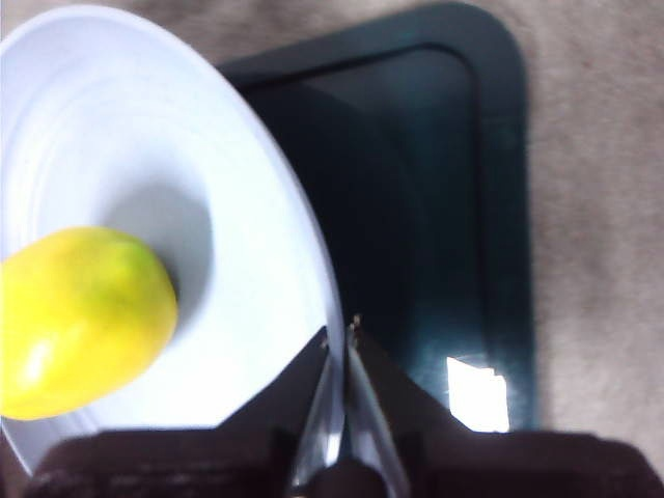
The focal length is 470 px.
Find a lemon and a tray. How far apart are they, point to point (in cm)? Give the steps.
Lemon: pixel (78, 323), depth ≈ 13.8 cm
Tray: pixel (436, 208), depth ≈ 14.2 cm
Difference in the image plane ≈ 11.1 cm
Depth difference = 14.2 - 13.8 = 0.4 cm
Straight-line distance = √(difference in the image plane² + depth difference²) = √(11.1² + 0.4²) = 11.1 cm
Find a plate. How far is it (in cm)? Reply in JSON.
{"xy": [157, 145], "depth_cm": 16.2}
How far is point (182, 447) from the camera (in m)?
0.055
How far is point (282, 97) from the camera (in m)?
0.159
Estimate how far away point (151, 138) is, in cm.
16.1
